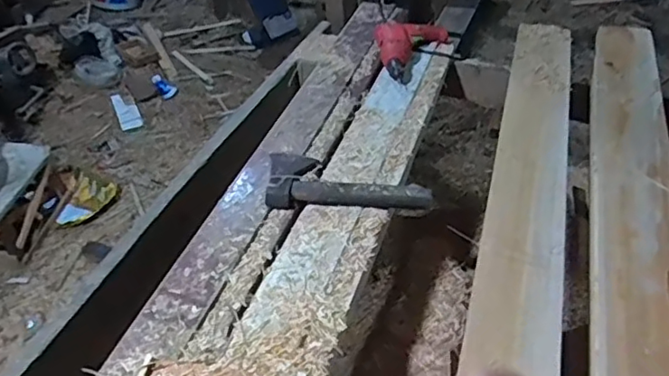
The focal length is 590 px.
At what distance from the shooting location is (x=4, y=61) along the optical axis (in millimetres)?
2096

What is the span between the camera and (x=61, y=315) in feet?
2.869

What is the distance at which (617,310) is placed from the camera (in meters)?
0.755

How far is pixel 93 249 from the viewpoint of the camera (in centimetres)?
176.1

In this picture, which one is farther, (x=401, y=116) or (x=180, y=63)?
(x=180, y=63)

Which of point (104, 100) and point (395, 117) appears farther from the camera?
point (104, 100)

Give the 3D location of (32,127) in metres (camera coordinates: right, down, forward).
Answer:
(-1.115, -0.222, 2.192)

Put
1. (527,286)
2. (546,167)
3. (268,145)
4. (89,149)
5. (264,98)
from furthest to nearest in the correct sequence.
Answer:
1. (89,149)
2. (264,98)
3. (268,145)
4. (546,167)
5. (527,286)

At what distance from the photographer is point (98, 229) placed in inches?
72.26

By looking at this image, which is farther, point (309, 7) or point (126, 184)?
point (309, 7)

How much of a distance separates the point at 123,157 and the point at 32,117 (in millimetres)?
424

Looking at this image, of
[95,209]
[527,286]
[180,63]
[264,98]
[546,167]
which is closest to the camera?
[527,286]

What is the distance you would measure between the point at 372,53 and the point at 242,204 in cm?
54.7

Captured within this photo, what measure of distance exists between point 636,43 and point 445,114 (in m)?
0.800

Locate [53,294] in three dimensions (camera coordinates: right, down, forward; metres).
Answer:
(-0.774, 0.293, 1.640)

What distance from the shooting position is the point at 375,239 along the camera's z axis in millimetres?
930

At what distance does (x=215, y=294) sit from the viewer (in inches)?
32.88

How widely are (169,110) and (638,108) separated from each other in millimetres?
1728

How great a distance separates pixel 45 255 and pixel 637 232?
1585 mm

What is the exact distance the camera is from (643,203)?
0.919 m

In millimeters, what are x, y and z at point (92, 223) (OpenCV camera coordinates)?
(-756, 112, 1858)

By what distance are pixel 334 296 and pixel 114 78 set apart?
186.5 centimetres

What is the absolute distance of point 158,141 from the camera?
7.121 feet
